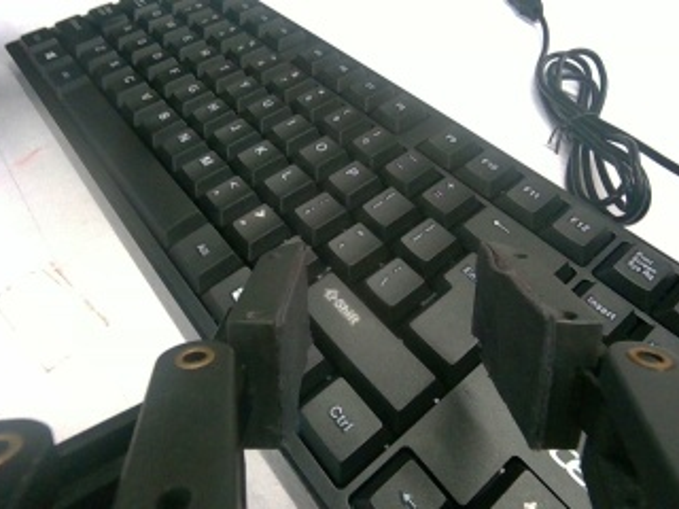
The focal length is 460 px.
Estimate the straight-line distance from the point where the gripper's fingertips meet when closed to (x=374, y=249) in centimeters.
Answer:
3.8

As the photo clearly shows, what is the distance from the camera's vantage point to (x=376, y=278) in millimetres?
141

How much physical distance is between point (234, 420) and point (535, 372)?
0.049m

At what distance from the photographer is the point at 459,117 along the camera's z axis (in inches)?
8.67

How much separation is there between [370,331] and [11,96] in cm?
23.8

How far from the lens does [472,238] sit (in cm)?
14.9

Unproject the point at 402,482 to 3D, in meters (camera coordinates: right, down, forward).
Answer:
(0.015, 0.053, 0.107)

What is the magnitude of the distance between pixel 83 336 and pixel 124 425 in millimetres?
106

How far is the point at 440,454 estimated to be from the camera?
0.369ft

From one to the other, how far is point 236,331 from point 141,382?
0.293 ft

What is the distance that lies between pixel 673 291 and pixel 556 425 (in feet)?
0.287

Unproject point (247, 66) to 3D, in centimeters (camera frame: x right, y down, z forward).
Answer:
(-4.4, -8.9, 21.9)

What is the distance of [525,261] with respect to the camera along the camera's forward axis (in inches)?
3.51

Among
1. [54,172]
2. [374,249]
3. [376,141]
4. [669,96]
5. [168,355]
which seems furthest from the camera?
[669,96]

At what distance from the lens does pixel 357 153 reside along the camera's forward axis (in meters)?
0.180

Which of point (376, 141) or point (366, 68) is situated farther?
point (366, 68)

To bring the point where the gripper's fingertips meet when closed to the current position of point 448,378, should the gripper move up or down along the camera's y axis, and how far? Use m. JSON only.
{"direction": "down", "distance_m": 0.025}

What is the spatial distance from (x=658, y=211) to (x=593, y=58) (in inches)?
3.67

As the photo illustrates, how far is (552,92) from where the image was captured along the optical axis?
21.9 cm

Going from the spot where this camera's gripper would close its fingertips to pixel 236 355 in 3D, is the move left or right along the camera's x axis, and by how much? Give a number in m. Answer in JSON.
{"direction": "left", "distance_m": 0.028}

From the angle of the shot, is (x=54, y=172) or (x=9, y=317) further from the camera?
(x=54, y=172)

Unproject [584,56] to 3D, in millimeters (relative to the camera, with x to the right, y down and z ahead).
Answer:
(127, -103, 235)

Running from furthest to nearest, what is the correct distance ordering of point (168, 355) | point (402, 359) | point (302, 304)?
point (402, 359)
point (302, 304)
point (168, 355)

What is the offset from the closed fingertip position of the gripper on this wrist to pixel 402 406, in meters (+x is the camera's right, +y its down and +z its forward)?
(0.004, 0.030, 0.005)

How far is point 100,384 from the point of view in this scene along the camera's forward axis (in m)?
0.145

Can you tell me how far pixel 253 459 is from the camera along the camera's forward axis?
129 mm

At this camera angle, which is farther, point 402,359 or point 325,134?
point 325,134
